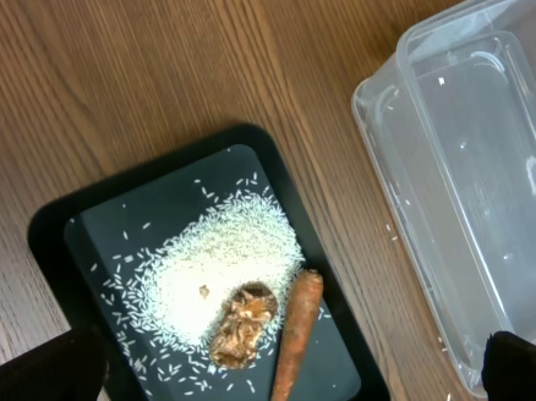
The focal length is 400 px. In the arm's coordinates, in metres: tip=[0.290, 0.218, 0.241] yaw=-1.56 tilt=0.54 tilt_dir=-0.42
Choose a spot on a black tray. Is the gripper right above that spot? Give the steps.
Black tray: pixel (81, 223)
Going straight down, the gripper lands at: (224, 255)
Gap right in the picture ≈ -0.111 m
Gap up in the picture ≈ 0.026 m
Picture right, in the arm's axes = (cos(yaw), sin(yaw)) = (cos(-1.56), sin(-1.56)) = (0.011, -1.000)
Picture up, in the arm's axes = (-sin(yaw), cos(yaw)) = (1.000, 0.011)
Move = gap right * picture right + gap up * picture up = -0.111 * (0.011, -1.000) + 0.026 * (1.000, 0.011) = (0.025, 0.111) m
Goal = tip + move = (0.290, 0.218) + (0.025, 0.111) = (0.315, 0.329) m
Distance to move = sqrt(0.025^2 + 0.111^2) = 0.114 m
Lined up (within 0.02 m)? 0.114 >= 0.02, so no
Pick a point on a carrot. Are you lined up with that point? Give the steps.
Carrot: pixel (307, 285)
Going straight down, the gripper lands at: (224, 255)
Gap right in the picture ≈ 0.066 m
Gap up in the picture ≈ -0.024 m
Picture right, in the arm's axes = (cos(yaw), sin(yaw)) = (cos(-1.56), sin(-1.56)) = (0.011, -1.000)
Picture up, in the arm's axes = (-sin(yaw), cos(yaw)) = (1.000, 0.011)
Move = gap right * picture right + gap up * picture up = 0.066 * (0.011, -1.000) + (-0.024) * (1.000, 0.011) = (-0.023, -0.066) m
Goal = tip + move = (0.290, 0.218) + (-0.023, -0.066) = (0.267, 0.152) m
Distance to move = sqrt((-0.023)^2 + (-0.066)^2) = 0.070 m
Lined up (within 0.02 m)? 0.070 >= 0.02, so no
